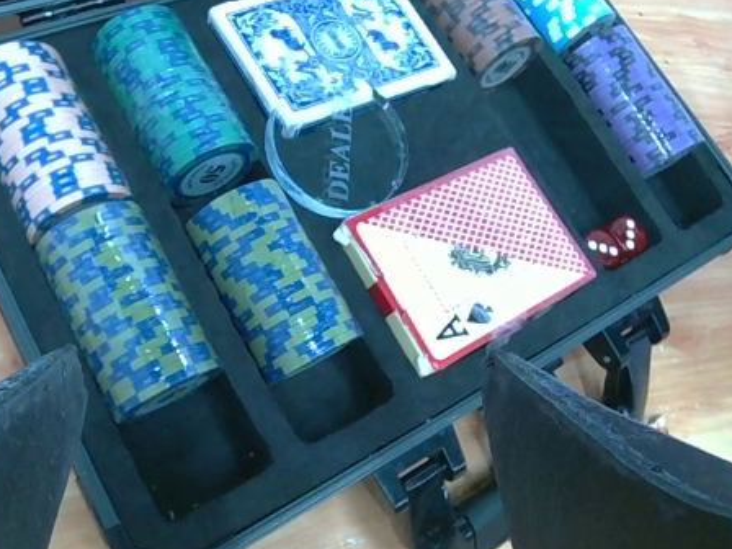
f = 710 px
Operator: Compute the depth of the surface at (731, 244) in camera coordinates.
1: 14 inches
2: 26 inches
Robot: 1
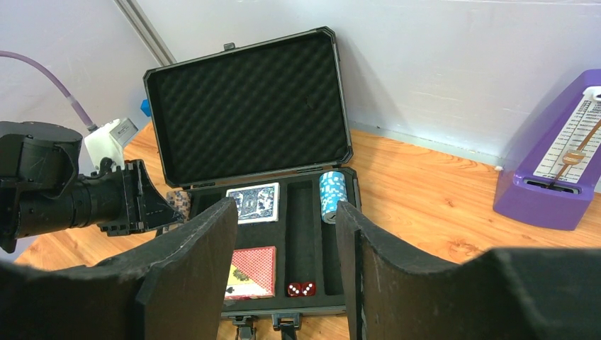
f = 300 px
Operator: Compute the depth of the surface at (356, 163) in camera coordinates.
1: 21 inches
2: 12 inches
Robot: 1
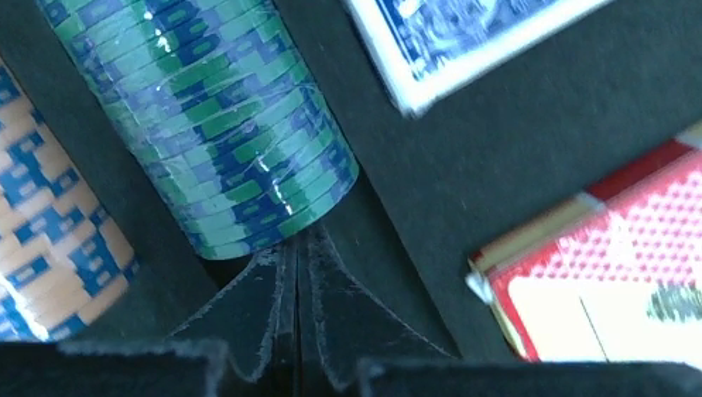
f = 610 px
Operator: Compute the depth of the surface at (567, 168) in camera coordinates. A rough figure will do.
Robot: 6 inches
